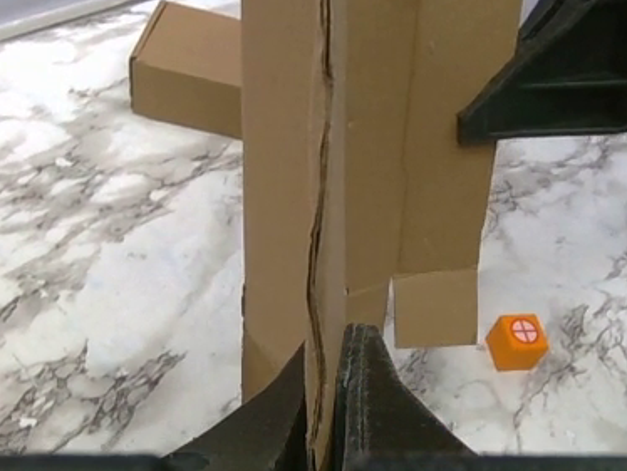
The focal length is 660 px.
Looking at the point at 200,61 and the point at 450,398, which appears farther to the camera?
the point at 200,61

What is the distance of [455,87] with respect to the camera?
0.299m

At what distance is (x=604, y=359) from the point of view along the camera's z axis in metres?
0.467

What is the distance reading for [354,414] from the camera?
0.091m

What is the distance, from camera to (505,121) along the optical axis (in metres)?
0.301

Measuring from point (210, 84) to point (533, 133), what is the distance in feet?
0.953

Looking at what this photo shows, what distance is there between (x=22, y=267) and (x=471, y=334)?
287 millimetres

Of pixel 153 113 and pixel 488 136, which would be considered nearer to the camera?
pixel 488 136

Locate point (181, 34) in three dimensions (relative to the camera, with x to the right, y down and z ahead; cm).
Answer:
(-10.5, -16.2, 54.6)

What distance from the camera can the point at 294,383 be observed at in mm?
106

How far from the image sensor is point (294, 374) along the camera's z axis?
110 mm

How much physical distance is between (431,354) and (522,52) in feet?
0.735

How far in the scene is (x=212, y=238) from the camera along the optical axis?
479mm

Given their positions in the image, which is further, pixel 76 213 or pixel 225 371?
pixel 76 213

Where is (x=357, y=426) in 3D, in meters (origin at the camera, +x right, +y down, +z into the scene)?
(0.006, 0.026, 0.087)

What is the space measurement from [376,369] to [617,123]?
0.789ft

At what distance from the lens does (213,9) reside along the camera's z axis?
2.215 feet

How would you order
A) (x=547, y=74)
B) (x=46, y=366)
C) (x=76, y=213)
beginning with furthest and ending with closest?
1. (x=76, y=213)
2. (x=46, y=366)
3. (x=547, y=74)

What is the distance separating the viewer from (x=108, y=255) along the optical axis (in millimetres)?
453

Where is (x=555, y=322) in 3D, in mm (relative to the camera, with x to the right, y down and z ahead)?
(184, 66, 483)

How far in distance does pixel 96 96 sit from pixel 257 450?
0.524 m

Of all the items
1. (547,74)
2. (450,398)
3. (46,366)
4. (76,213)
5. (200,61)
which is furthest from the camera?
(200,61)

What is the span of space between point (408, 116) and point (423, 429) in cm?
23.2
